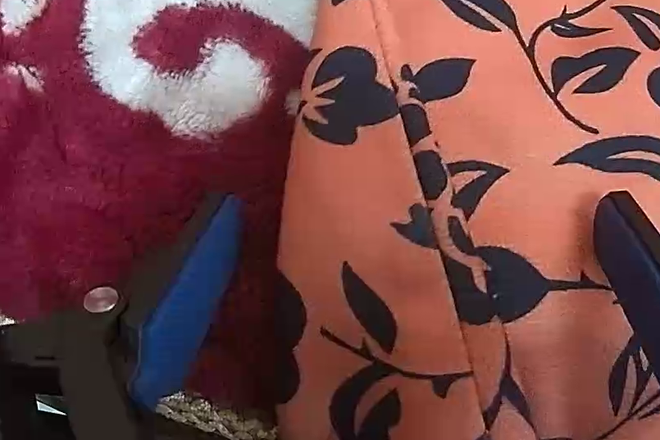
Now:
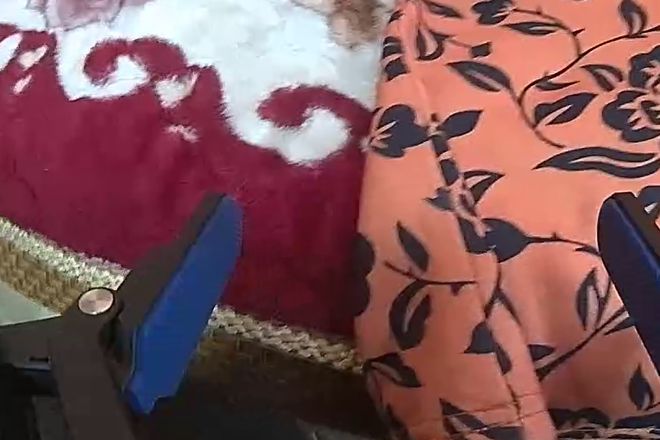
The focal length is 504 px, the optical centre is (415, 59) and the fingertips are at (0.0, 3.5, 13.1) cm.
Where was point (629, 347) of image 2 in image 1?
out of view
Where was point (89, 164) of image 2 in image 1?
out of view
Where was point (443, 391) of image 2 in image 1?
out of view
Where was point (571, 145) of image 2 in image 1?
[608, 130]
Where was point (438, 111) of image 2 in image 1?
[410, 60]
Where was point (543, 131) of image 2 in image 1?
[567, 103]
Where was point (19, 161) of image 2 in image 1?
out of view
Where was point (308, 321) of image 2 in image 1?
[210, 386]
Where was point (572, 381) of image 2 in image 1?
out of view
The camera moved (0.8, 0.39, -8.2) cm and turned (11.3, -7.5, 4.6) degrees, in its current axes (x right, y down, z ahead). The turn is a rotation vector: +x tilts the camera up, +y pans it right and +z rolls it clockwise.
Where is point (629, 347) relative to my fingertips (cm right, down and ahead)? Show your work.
In image 1: out of view, so can't triangulate
Depth by eye ~ 14.2 cm
Right of the camera ~ 7.4 cm
Down from the camera ~ 9.9 cm
Offset = (right, down, depth) - fingertips = (7.4, 9.9, 14.2) - (0.0, 3.5, 13.1) = (7.4, 6.4, 1.1) cm
Would the fingertips close on that exact spot? no
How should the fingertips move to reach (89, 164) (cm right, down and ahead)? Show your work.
In image 1: out of view, so can't triangulate
Depth by eye ~ 18.5 cm
Right of the camera ~ -14.4 cm
Down from the camera ~ 4.6 cm
Offset = (right, down, depth) - fingertips = (-14.4, 4.6, 18.5) - (0.0, 3.5, 13.1) = (-14.4, 1.1, 5.4) cm
Would the fingertips close on that exact spot? no
